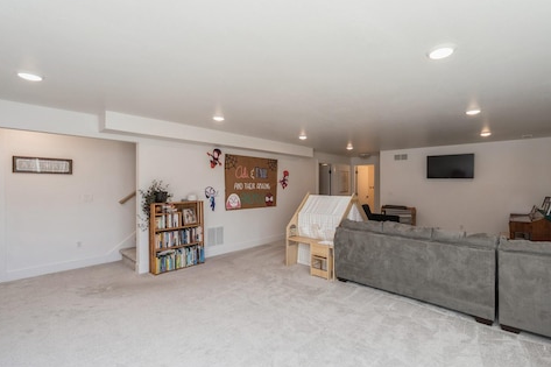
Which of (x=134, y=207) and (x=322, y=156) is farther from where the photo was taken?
(x=322, y=156)

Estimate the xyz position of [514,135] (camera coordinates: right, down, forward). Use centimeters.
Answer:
(470, -94, 534)

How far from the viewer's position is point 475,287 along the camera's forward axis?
2.71 meters

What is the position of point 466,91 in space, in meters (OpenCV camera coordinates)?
(1.97, -0.95, 2.82)

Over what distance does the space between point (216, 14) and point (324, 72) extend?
110cm

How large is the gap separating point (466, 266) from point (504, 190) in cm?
451

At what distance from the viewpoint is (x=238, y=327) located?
8.98 ft

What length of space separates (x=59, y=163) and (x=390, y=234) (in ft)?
16.6

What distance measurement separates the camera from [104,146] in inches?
204

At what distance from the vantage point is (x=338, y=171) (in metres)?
9.19

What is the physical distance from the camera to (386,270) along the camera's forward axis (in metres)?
3.40

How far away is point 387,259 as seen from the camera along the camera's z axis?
338cm

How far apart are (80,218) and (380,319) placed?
4821 mm

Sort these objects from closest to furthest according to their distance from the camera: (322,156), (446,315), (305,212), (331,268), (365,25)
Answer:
(365,25) < (446,315) < (331,268) < (305,212) < (322,156)

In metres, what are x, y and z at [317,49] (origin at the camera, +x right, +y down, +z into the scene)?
(0.30, -0.95, 2.00)

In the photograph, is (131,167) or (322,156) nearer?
(131,167)

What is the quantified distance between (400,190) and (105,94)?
6.82 m

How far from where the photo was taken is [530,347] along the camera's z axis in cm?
228

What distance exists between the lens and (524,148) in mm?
5719

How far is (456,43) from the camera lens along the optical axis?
185 centimetres

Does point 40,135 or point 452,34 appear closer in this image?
point 452,34

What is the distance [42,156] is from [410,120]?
5.59 m

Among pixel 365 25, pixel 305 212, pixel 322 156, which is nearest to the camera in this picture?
pixel 365 25
